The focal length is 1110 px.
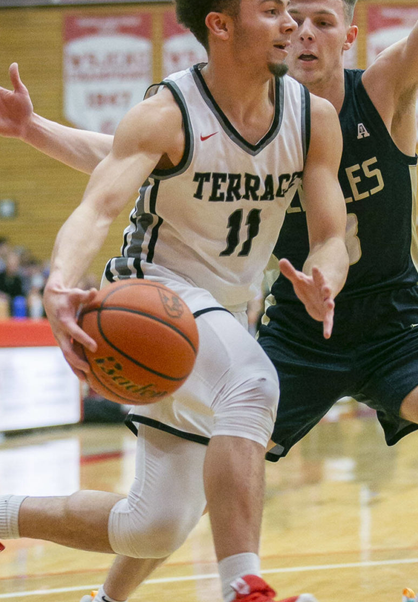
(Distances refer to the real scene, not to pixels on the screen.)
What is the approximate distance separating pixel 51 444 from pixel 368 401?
7.48 meters

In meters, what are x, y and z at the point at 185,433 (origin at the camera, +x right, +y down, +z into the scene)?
(-0.07, 0.39, 3.33)

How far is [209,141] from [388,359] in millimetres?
1003

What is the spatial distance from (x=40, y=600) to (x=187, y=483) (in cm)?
165

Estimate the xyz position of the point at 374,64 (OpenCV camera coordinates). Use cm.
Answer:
(58, -82, 382)

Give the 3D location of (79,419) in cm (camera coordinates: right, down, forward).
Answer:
(-149, 137, 1286)

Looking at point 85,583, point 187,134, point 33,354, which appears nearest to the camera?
point 187,134

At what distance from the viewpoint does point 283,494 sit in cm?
772

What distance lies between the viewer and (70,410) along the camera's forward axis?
12669mm

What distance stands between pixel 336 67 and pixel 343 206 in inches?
30.7

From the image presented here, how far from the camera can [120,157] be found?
308 centimetres

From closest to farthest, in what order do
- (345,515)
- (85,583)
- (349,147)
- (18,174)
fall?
(349,147) < (85,583) < (345,515) < (18,174)

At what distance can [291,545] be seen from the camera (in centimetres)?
575

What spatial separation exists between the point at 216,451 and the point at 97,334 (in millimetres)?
443

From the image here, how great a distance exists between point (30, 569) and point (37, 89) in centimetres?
1399

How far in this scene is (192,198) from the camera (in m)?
3.25

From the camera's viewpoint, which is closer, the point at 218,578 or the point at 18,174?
the point at 218,578

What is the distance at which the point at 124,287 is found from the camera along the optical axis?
298 centimetres

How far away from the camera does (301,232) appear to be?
3.92 m

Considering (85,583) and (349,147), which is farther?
(85,583)

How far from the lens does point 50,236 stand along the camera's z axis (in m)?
18.4

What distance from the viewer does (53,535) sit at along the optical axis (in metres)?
3.62

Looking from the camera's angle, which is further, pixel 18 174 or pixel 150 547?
pixel 18 174
